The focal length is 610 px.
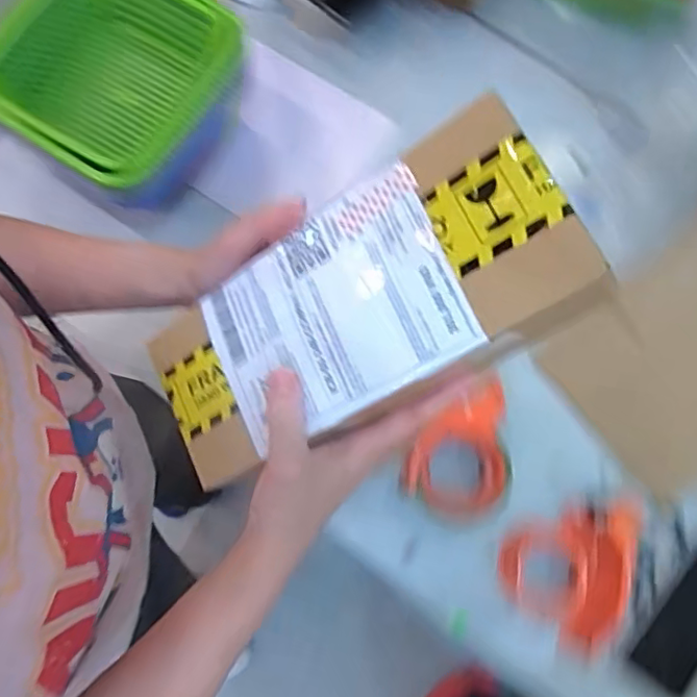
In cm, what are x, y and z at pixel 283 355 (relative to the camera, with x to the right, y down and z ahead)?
(-3.6, 0.4, 33.1)

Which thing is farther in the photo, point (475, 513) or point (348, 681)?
point (348, 681)

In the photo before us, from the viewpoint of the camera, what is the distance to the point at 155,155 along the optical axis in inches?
21.75

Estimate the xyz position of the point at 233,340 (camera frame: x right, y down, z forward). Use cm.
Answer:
(-6.7, -0.5, 35.1)

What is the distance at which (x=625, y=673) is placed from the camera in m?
0.611

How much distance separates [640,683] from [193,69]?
0.755m

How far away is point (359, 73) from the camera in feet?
2.462

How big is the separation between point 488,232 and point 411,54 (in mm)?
575

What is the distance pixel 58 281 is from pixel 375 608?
1058mm

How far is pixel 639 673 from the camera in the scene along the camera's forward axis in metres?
0.611

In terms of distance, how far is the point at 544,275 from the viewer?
27.5cm

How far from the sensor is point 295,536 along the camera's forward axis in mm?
325

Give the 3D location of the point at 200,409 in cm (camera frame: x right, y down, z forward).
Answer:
(-8.8, 3.6, 35.5)

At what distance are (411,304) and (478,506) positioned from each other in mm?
361

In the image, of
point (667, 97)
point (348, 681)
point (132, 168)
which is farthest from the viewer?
point (348, 681)

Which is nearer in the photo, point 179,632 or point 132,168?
point 179,632

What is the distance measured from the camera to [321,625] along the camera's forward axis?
4.185ft

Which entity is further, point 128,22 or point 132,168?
point 128,22

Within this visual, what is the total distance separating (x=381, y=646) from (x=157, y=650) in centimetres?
102.4

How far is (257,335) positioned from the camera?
0.339 meters

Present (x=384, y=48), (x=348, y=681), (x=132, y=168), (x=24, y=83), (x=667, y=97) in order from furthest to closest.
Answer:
(x=348, y=681) > (x=384, y=48) > (x=667, y=97) > (x=24, y=83) > (x=132, y=168)

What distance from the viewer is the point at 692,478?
0.653 metres

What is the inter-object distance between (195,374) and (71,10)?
516mm
